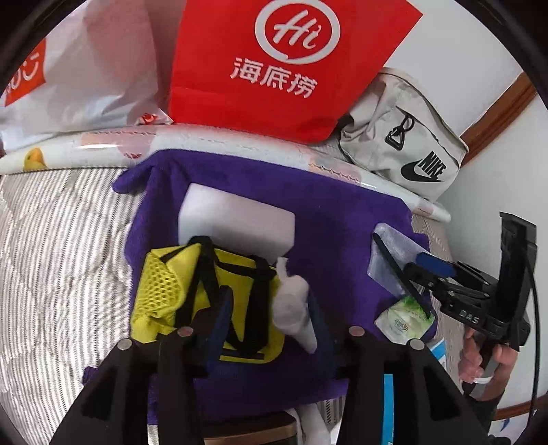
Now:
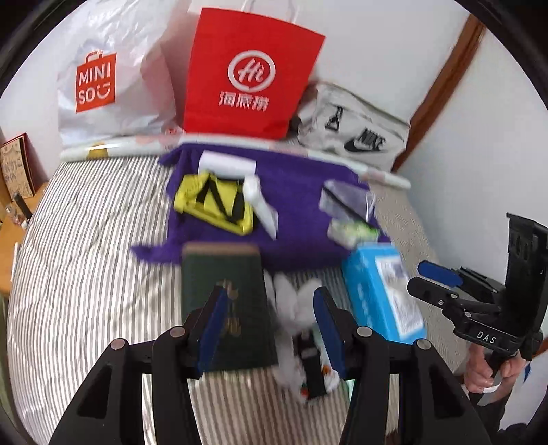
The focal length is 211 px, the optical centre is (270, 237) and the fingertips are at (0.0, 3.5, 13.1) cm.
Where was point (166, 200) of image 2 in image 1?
[127, 271]
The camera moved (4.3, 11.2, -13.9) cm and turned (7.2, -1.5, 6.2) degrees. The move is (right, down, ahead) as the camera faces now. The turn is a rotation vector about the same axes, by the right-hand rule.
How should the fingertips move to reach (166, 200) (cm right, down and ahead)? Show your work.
Same point in image 1: (127, 271)
Lens distortion: too large to triangulate
Depth ~ 28.0 cm
Right of the camera ~ -15.3 cm
Down from the camera ~ -5.5 cm
Offset = (right, down, depth) - fingertips = (-15.3, -5.5, 28.0) - (0.0, 3.5, 13.1) = (-15.3, -9.0, 14.9) cm
If I closed now, would that point be between the fingertips? no
